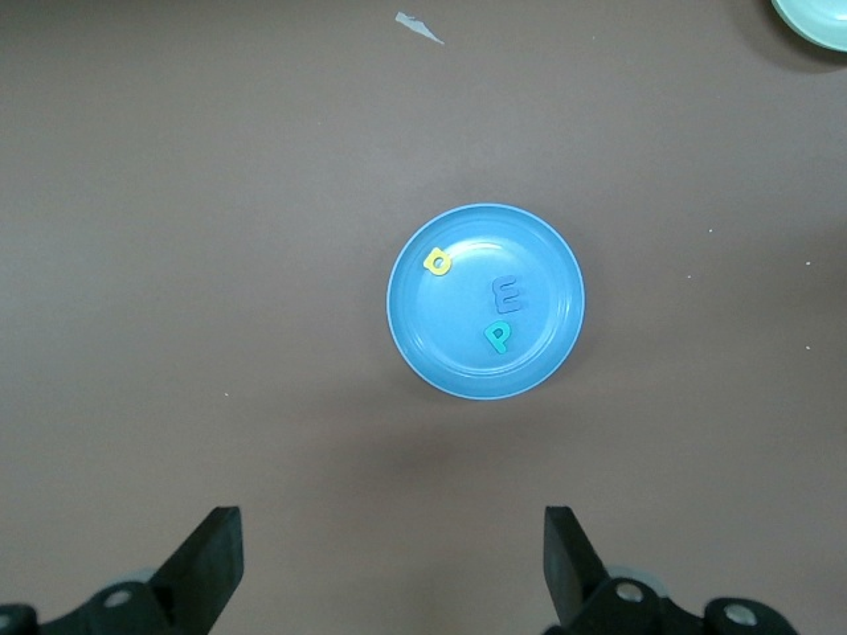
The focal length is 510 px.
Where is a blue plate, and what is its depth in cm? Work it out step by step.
Position in the image: (486, 291)
Edges: (387, 301), (584, 301)
Size in pixels = 584 - 387 = 197 px
True size ~ 19.8 cm
Distance = focal length * true size / size in pixels = 510 * 19.8 / 197 = 51.3 cm
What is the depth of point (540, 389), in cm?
54.7
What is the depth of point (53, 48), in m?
0.516
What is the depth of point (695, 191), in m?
0.519
